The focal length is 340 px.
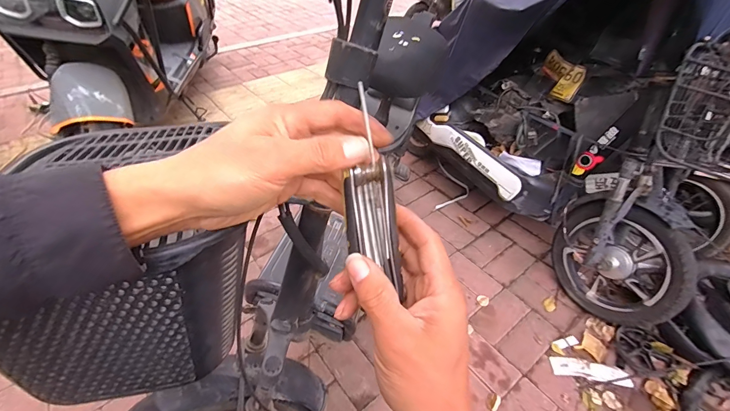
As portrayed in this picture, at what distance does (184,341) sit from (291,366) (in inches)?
12.62

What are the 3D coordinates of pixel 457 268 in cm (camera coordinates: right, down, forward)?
(31.1, 21.2, 115.9)

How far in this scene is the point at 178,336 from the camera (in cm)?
31.4

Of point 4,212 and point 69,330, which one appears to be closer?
point 4,212

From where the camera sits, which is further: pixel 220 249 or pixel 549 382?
pixel 549 382

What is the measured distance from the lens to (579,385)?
89.1cm

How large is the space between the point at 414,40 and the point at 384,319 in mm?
704

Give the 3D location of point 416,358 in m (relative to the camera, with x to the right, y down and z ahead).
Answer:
(0.032, 0.095, 0.214)

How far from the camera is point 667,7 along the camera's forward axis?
792mm

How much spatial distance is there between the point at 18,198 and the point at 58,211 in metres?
0.02

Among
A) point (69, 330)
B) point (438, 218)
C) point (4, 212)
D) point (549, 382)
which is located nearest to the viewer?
point (4, 212)

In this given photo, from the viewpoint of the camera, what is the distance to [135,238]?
8.64 inches

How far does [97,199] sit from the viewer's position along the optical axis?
0.20 meters

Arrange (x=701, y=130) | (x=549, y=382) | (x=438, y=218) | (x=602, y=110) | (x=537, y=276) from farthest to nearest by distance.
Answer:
(x=438, y=218) > (x=537, y=276) > (x=602, y=110) > (x=549, y=382) > (x=701, y=130)

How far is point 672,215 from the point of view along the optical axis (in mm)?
838

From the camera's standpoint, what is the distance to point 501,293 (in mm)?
1095

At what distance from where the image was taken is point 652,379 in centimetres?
89.9

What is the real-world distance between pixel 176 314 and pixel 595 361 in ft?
3.51

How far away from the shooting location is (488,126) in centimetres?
116.5

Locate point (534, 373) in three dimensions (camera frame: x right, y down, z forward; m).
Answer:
(0.452, 0.447, 0.918)

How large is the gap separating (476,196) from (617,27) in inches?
27.90

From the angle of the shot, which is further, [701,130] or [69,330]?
[701,130]

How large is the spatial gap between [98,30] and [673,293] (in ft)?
6.22
